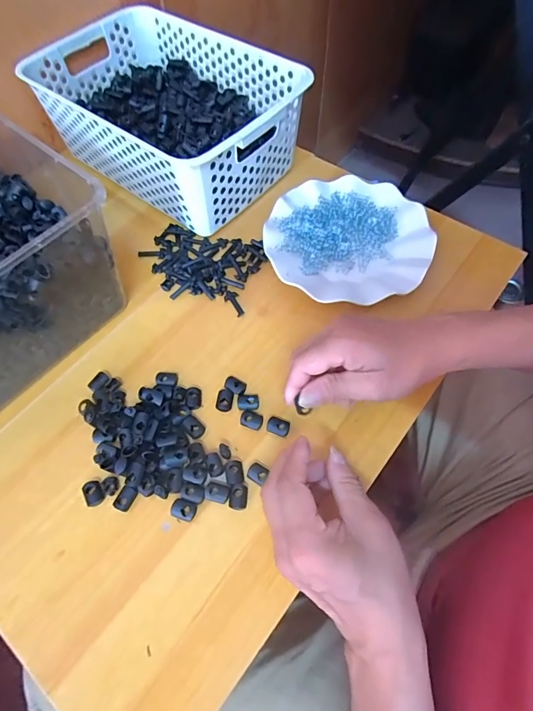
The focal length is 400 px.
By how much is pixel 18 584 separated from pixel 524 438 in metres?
0.488

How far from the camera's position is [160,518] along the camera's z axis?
335mm

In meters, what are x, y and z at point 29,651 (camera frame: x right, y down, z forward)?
(-0.179, 0.224, 0.295)

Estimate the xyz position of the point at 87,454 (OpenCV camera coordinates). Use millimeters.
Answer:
(-163, 90, 360)

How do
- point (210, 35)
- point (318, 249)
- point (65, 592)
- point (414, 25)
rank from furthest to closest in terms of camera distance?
1. point (414, 25)
2. point (210, 35)
3. point (318, 249)
4. point (65, 592)

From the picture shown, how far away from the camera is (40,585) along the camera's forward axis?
0.315 m

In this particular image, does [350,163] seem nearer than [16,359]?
No

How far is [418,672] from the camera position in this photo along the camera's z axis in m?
0.242

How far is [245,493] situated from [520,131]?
74.4cm

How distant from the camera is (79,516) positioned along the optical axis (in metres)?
0.338

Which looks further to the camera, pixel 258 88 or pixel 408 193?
pixel 408 193

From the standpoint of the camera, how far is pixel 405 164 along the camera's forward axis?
4.451 ft

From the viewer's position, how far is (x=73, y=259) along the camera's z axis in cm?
34.9

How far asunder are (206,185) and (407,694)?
0.443 meters

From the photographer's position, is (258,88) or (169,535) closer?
(169,535)

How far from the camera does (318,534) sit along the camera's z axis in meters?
0.251

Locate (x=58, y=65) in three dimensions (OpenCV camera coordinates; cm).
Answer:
(-25.9, -36.1, 50.3)

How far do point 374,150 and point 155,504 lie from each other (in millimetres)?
1344

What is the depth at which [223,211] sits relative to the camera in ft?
1.536

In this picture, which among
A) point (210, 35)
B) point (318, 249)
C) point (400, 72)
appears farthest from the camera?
point (400, 72)

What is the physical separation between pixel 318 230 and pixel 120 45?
0.386m

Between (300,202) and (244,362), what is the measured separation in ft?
0.711

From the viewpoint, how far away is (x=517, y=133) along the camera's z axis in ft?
2.242
